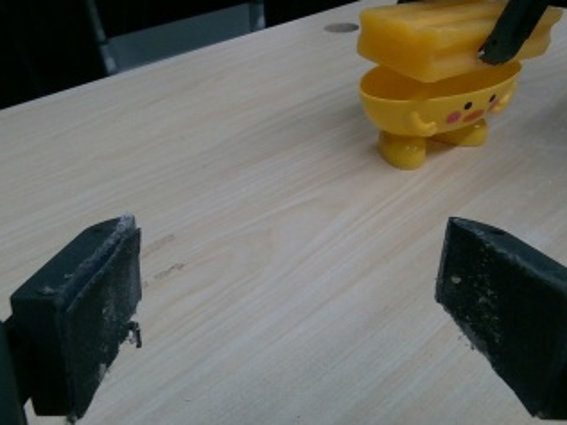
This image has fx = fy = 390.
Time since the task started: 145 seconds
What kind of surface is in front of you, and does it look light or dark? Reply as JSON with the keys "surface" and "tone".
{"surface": "wood-grain tabletop", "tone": "light"}
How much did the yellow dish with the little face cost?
Can't tell from the photo.
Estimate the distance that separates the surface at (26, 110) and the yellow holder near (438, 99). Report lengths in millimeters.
Roughly 411 millimeters.
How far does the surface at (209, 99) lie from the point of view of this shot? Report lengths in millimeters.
Roughly 402 millimeters.
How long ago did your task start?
My task started 145 seconds ago.
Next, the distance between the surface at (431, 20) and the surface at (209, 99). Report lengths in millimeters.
Roughly 228 millimeters.
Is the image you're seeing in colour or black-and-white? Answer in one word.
Colour
